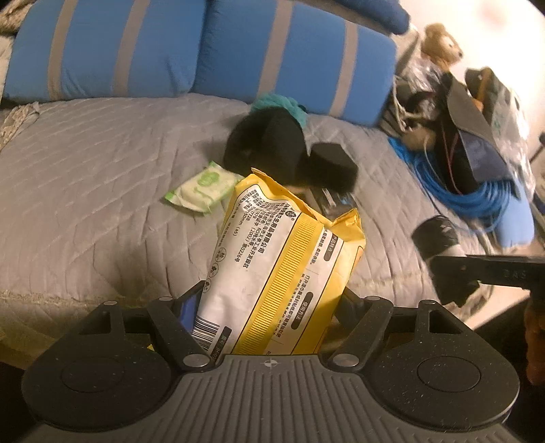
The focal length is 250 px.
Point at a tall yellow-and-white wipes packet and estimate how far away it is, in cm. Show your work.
Location: (283, 259)
Edge pixels: (212, 255), (337, 305)
Size in the image = sqrt((337 - 212)^2 + (305 - 255)^2) = 135 px
Actual size ≈ 6.6 cm
Depth = focal length * actual size / size in the image = 250 * 6.6 / 135 = 12.2 cm
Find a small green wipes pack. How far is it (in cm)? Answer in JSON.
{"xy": [200, 188], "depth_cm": 32.6}
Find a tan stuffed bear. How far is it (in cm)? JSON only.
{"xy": [440, 43], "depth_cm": 66.7}
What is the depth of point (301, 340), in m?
0.112
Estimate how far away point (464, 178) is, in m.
0.544
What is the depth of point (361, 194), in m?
0.454
